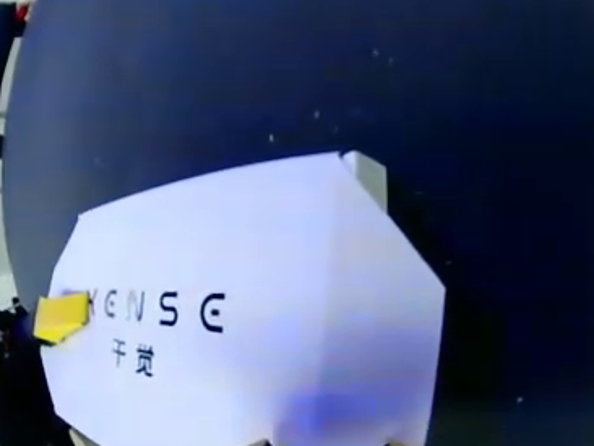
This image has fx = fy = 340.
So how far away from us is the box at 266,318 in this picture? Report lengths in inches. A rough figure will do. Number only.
5
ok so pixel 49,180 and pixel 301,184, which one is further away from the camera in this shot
pixel 49,180
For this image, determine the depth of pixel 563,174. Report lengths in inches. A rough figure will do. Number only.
4
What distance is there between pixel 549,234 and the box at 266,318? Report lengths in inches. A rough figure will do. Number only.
5
